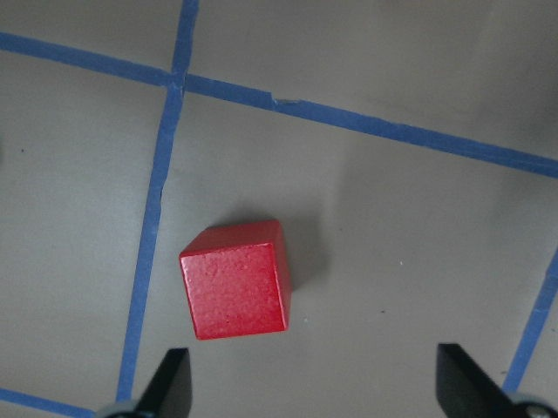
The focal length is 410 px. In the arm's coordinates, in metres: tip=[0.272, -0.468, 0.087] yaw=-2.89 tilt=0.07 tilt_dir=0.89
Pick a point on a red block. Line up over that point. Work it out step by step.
Red block: pixel (235, 270)
Where the gripper would land: (309, 282)
Error right in the picture ≈ -0.037 m
Error up in the picture ≈ 0.022 m
Picture right, in the arm's axes = (cos(yaw), sin(yaw)) = (cos(-2.89), sin(-2.89)) = (-0.969, -0.249)
Picture up, in the arm's axes = (-sin(yaw), cos(yaw)) = (0.249, -0.969)
Move = error right · picture right + error up · picture up = -0.037 · (-0.969, -0.249) + 0.022 · (0.249, -0.969) = (0.041, -0.012) m
Goal = tip + move = (0.272, -0.468) + (0.041, -0.012) = (0.313, -0.480) m
Distance to move = √(0.041² + (-0.012)²) = 0.043 m
Already lined up (within 0.02 m)? 0.043 ≥ 0.02, so no
